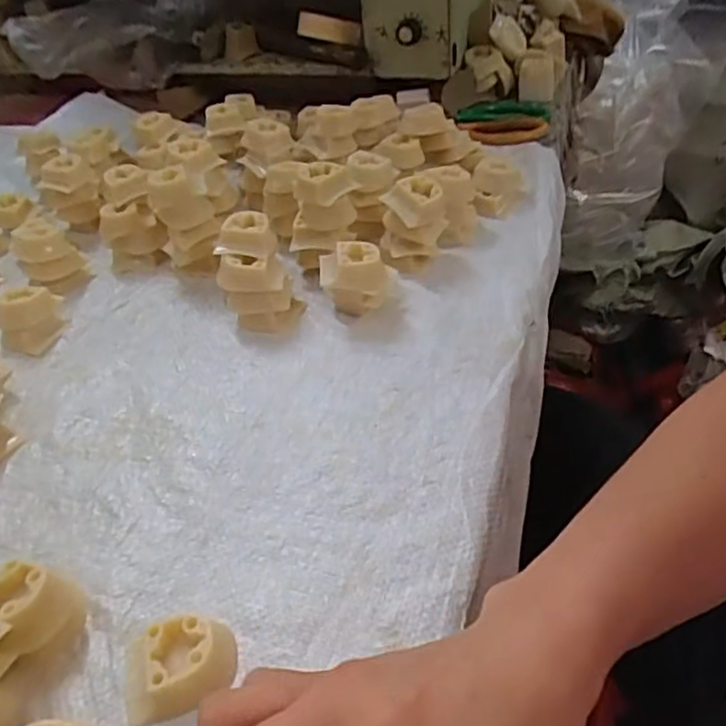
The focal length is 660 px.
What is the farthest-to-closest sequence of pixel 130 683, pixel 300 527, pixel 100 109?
pixel 100 109 > pixel 300 527 > pixel 130 683

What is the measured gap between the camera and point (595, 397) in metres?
1.355

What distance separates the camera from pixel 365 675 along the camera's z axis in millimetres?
204

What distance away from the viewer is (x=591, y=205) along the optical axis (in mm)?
1185

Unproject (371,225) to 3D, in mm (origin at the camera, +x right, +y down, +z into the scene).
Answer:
(7, -115, 554)

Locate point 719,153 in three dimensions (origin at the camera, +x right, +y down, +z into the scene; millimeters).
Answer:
(707, -415, 1319)

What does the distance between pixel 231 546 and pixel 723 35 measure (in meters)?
1.503

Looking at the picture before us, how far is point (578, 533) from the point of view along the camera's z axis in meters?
0.265

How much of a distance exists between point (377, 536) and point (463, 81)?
61.5 centimetres

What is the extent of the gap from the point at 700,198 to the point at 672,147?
140mm

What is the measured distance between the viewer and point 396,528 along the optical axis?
1.089 ft

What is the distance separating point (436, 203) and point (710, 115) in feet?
3.557

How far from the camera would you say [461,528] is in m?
0.329

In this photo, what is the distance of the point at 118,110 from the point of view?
778 mm

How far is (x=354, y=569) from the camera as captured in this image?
0.316m

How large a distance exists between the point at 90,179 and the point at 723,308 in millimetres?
1181

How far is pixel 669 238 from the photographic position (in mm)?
1262

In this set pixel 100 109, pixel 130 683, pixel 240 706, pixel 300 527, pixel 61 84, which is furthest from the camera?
pixel 61 84

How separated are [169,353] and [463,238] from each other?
0.251 metres

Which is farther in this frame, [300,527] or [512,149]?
[512,149]

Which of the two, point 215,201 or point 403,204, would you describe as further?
point 215,201

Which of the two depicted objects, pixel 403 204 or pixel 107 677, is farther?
pixel 403 204

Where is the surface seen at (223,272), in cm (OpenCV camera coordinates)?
(-9.5, -6.2, 45.2)
